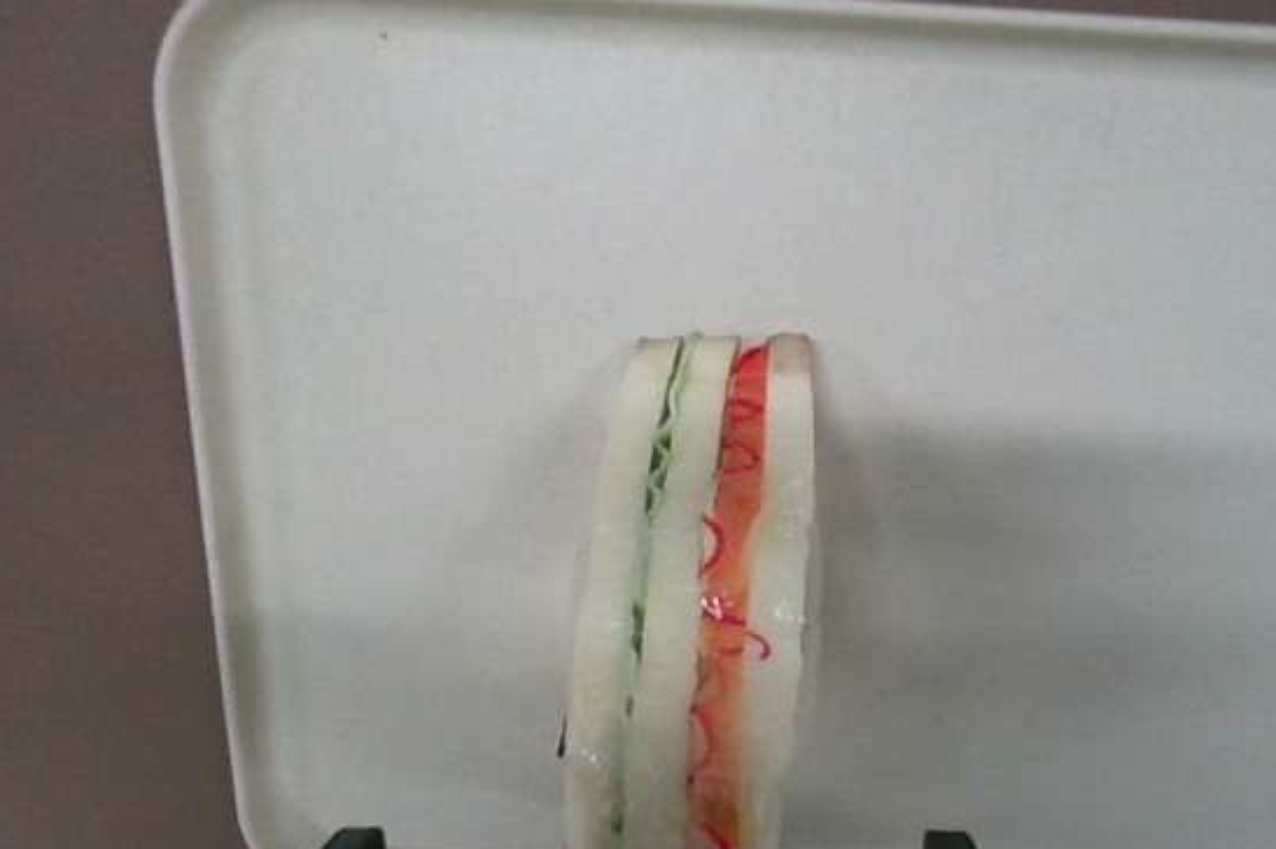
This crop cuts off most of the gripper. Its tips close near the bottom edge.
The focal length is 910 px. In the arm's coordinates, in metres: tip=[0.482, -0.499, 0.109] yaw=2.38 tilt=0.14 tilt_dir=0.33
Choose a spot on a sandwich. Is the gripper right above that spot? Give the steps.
Sandwich: pixel (689, 658)
Spot straight below the gripper: (671, 800)
Error right in the picture: about 0.002 m
Error up in the picture: about 0.023 m
Picture right, in the arm's axes = (cos(yaw), sin(yaw)) = (cos(2.38), sin(2.38)) = (-0.724, 0.690)
Picture up, in the arm's axes = (-sin(yaw), cos(yaw)) = (-0.690, -0.724)
Move = error right * picture right + error up * picture up = 0.002 * (-0.724, 0.690) + 0.023 * (-0.690, -0.724) = (-0.017, -0.015) m
Target = tip + move = (0.482, -0.499) + (-0.017, -0.015) = (0.465, -0.514) m
Length of the move = sqrt((-0.017)^2 + (-0.015)^2) = 0.023 m
Lined up (within 0.02 m)? 0.023 >= 0.02, so no
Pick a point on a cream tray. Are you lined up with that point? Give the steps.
Cream tray: pixel (1097, 309)
Spot straight below the gripper: (671, 800)
Error right in the picture: about 0.101 m
Error up in the picture: about 0.090 m
Picture right, in the arm's axes = (cos(yaw), sin(yaw)) = (cos(2.38), sin(2.38)) = (-0.724, 0.690)
Picture up, in the arm's axes = (-sin(yaw), cos(yaw)) = (-0.690, -0.724)
Move = error right * picture right + error up * picture up = 0.101 * (-0.724, 0.690) + 0.090 * (-0.690, -0.724) = (-0.135, 0.005) m
Target = tip + move = (0.482, -0.499) + (-0.135, 0.005) = (0.347, -0.494) m
Length of the move = sqrt((-0.135)^2 + 0.005^2) = 0.135 m
Lined up (within 0.02 m)? 0.135 >= 0.02, so no
